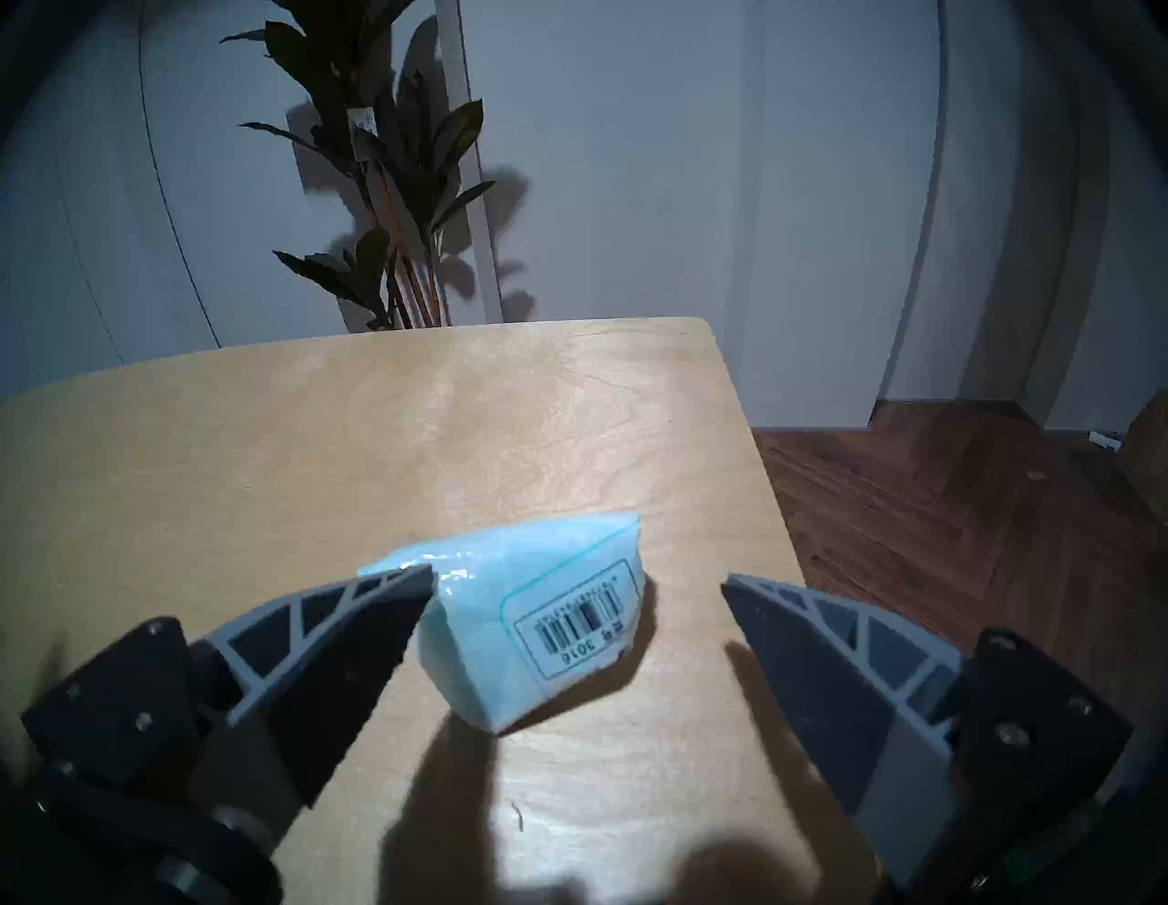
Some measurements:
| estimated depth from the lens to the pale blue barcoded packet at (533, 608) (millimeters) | 121 |
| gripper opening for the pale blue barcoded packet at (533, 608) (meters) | 0.051 |
